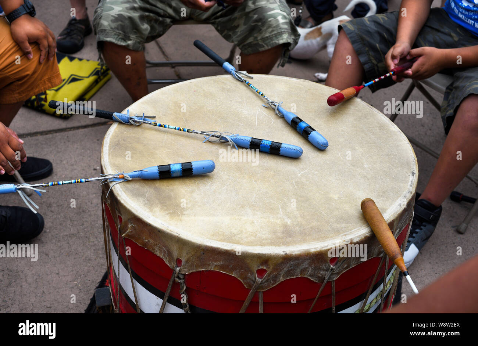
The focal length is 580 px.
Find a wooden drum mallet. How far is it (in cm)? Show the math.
Position in the image: (385, 236)
Opposite edges: (364, 199), (417, 292)
Size in pixels = sqrt((417 - 364)^2 + (292 - 199)^2) = 107 px
Physical size: about 20.5 cm
Depth = focal length * physical size / size in pixels = 580 * 20.5 / 107 = 111.1 cm
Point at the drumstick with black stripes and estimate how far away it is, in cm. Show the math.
Position in the image: (207, 134)
Opposite edges: (48, 104), (302, 151)
Size in pixels = sqrt((302 - 48)^2 + (151 - 104)^2) = 258 px
Physical size: about 57.6 cm
Depth = focal length * physical size / size in pixels = 580 * 57.6 / 258 = 129.5 cm
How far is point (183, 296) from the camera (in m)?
1.16
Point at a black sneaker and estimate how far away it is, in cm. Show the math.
Position in the image: (420, 227)
Opposite edges: (407, 266), (430, 202)
Size in pixels = sqrt((430 - 407)^2 + (266 - 202)^2) = 68 px
Physical size: about 20.9 cm
Depth = focal length * physical size / size in pixels = 580 * 20.9 / 68 = 178.3 cm
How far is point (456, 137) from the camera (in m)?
1.64
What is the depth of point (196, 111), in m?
1.40
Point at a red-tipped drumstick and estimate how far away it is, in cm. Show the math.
Position in the image: (356, 89)
Opposite edges: (327, 103), (416, 60)
Size in pixels = sqrt((416 - 327)^2 + (103 - 60)^2) = 99 px
Physical size: about 24.4 cm
Depth = focal length * physical size / size in pixels = 580 * 24.4 / 99 = 142.9 cm
